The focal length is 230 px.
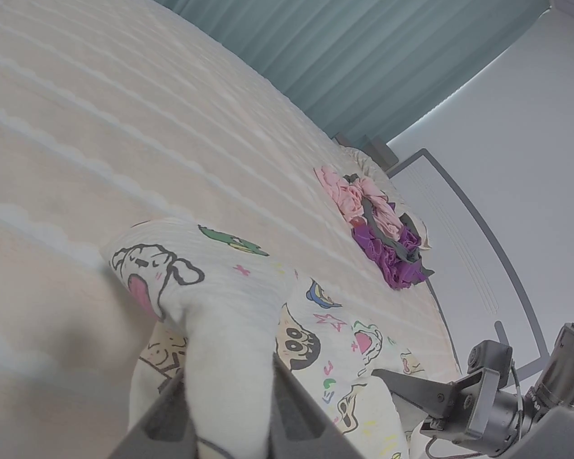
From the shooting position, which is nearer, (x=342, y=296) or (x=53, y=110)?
(x=53, y=110)

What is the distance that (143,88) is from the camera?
0.257 meters

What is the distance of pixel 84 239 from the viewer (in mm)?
119

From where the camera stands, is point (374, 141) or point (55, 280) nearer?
point (55, 280)

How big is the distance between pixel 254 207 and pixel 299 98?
1458 millimetres

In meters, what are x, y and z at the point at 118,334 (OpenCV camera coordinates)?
(-0.098, 0.065, 0.110)

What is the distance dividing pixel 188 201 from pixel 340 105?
1.675 meters

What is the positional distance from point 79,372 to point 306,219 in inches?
14.63

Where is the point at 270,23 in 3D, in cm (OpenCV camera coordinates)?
(-3.2, -117.4, 108.1)

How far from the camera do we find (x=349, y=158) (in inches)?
53.83

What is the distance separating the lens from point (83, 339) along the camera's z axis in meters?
0.091

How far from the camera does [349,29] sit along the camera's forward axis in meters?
1.164

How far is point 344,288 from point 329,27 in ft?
4.931

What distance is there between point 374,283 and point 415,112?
5.828 ft

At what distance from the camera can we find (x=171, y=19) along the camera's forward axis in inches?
23.92

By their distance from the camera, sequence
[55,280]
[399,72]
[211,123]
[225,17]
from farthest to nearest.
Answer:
[399,72], [225,17], [211,123], [55,280]

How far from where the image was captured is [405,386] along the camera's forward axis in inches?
5.95

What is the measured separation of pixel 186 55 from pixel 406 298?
0.930 m

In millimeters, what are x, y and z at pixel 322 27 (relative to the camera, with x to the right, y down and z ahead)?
(270, -1179, 1142)

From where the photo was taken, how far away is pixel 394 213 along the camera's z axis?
70.0cm

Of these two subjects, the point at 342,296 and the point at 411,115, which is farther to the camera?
the point at 411,115

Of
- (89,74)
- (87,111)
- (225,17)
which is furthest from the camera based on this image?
(225,17)

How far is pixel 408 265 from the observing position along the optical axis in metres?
0.596
